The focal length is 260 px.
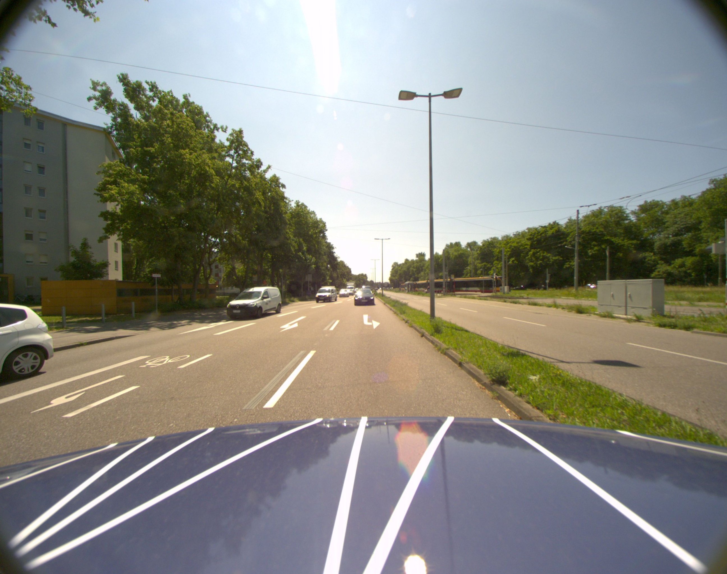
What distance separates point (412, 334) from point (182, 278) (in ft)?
61.3

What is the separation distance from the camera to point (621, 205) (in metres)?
71.9

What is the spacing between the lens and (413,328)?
947cm

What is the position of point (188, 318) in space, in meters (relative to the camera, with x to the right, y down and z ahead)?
(-10.54, 1.73, 15.21)

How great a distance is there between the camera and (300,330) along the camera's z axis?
10397 mm

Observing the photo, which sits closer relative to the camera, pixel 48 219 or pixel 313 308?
pixel 313 308

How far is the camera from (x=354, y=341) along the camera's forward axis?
790 centimetres

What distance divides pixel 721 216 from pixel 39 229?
110386mm

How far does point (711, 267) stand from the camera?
5083 centimetres

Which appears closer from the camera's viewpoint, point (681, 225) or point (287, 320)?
point (287, 320)

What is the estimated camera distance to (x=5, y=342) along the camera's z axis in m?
4.70

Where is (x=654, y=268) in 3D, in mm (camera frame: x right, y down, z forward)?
(68994, -4995, 60742)

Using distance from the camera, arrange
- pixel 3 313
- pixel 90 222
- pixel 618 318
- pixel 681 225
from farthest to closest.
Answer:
pixel 681 225
pixel 90 222
pixel 618 318
pixel 3 313

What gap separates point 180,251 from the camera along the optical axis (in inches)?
673

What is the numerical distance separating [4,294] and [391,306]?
49.8m

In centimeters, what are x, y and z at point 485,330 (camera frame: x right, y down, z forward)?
(448, 150, 946)

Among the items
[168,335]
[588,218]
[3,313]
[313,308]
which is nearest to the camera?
[3,313]

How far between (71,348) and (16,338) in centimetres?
378

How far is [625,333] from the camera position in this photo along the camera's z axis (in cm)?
883

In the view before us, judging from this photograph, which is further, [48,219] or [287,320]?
[48,219]

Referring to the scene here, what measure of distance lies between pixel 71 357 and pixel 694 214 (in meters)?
89.5

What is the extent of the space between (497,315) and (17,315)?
677 inches

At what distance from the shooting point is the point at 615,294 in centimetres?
1223
